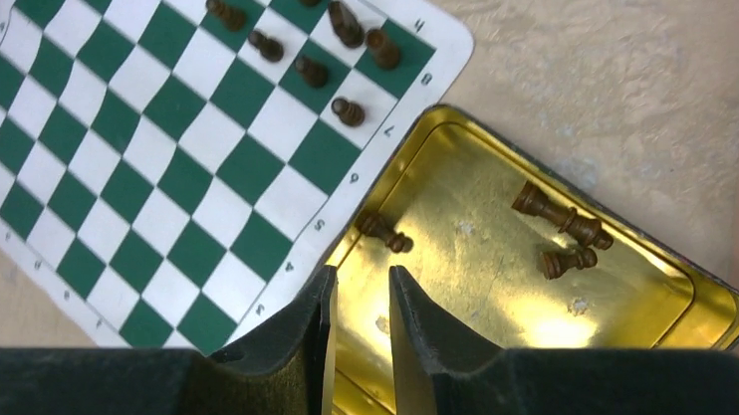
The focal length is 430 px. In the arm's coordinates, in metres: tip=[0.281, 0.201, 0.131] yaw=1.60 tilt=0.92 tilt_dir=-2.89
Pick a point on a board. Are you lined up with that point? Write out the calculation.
Board: pixel (164, 173)
Spot straight below the gripper: (420, 253)
Offset right in the image: about -0.182 m
Offset up in the image: about 0.054 m
Image right, in the arm's axes = (cos(yaw), sin(yaw)) = (cos(1.60), sin(1.60)) = (-0.029, 1.000)
Image up, in the arm's axes = (-sin(yaw), cos(yaw)) = (-1.000, -0.029)
Move = offset right * image right + offset up * image up = -0.182 * (-0.029, 1.000) + 0.054 * (-1.000, -0.029) = (-0.049, -0.184) m
New position = tip + move = (0.281, 0.201) + (-0.049, -0.184) = (0.232, 0.017) m
Distance to move = sqrt((-0.049)^2 + (-0.184)^2) = 0.190 m
Lined up (within 0.02 m)? 0.190 >= 0.02, so no
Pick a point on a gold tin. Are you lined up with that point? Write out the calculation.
Gold tin: pixel (645, 302)
Spot straight below the gripper: (420, 253)
Offset right in the image: about 0.123 m
Offset up in the image: about -0.026 m
Image right, in the arm's axes = (cos(yaw), sin(yaw)) = (cos(1.60), sin(1.60)) = (-0.029, 1.000)
Image up, in the arm's axes = (-sin(yaw), cos(yaw)) = (-1.000, -0.029)
Move = offset right * image right + offset up * image up = 0.123 * (-0.029, 1.000) + (-0.026) * (-1.000, -0.029) = (0.022, 0.124) m
New position = tip + move = (0.281, 0.201) + (0.022, 0.124) = (0.303, 0.325) m
Distance to move = sqrt(0.022^2 + 0.124^2) = 0.126 m
Lined up (within 0.02 m)? 0.126 >= 0.02, so no
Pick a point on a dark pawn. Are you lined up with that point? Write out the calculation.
Dark pawn: pixel (270, 48)
Spot straight below the gripper: (420, 253)
Offset right in the image: about -0.092 m
Offset up in the image: about 0.129 m
Image right, in the arm's axes = (cos(yaw), sin(yaw)) = (cos(1.60), sin(1.60)) = (-0.029, 1.000)
Image up, in the arm's axes = (-sin(yaw), cos(yaw)) = (-1.000, -0.029)
Move = offset right * image right + offset up * image up = -0.092 * (-0.029, 1.000) + 0.129 * (-1.000, -0.029) = (-0.126, -0.096) m
New position = tip + move = (0.281, 0.201) + (-0.126, -0.096) = (0.155, 0.105) m
Distance to move = sqrt((-0.126)^2 + (-0.096)^2) = 0.158 m
Lined up (within 0.02 m)? 0.158 >= 0.02, so no
